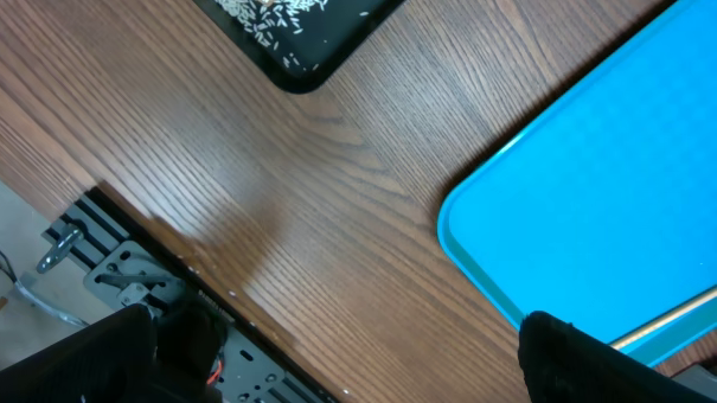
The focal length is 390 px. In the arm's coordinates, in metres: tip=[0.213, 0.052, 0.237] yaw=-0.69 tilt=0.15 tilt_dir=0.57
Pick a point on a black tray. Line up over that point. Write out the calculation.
Black tray: at (335, 27)
Spot straight below the gripper: (326, 139)
Error right in the picture ≈ 0.008 m
Error up in the picture ≈ 0.089 m
Picture right, in the arm's axes = (cos(yaw), sin(yaw)) = (cos(-0.69), sin(-0.69)) = (0.771, -0.637)
Picture up, in the arm's axes = (-sin(yaw), cos(yaw)) = (0.637, 0.771)
Move = error right × picture right + error up × picture up = 0.008 × (0.771, -0.637) + 0.089 × (0.637, 0.771) = (0.063, 0.064) m
Target = tip + move = (0.213, 0.052) + (0.063, 0.064) = (0.276, 0.116) m
Distance to move = √(0.063² + 0.064²) = 0.090 m
Already lined up (within 0.02 m)? 0.090 ≥ 0.02, so no
